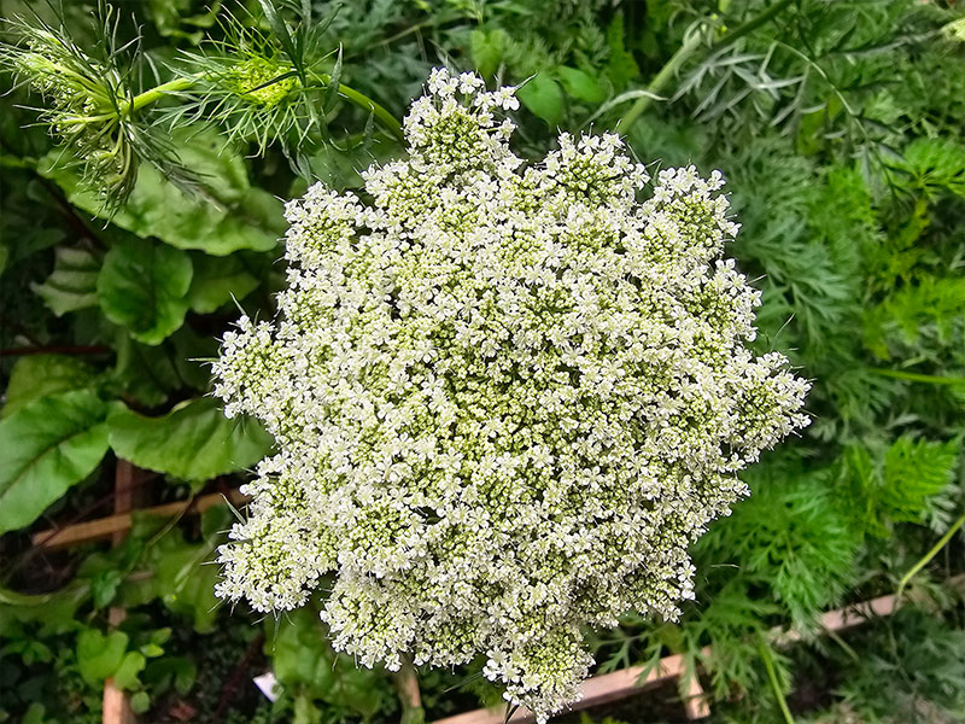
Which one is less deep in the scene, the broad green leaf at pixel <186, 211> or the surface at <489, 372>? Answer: surface at <489, 372>
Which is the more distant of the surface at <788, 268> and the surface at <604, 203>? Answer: surface at <788, 268>
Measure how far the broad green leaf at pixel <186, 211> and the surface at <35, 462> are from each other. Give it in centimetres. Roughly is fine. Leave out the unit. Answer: 11
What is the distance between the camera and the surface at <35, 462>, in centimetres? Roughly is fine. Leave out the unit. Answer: 36
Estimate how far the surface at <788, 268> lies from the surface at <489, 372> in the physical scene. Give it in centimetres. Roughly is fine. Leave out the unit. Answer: 15
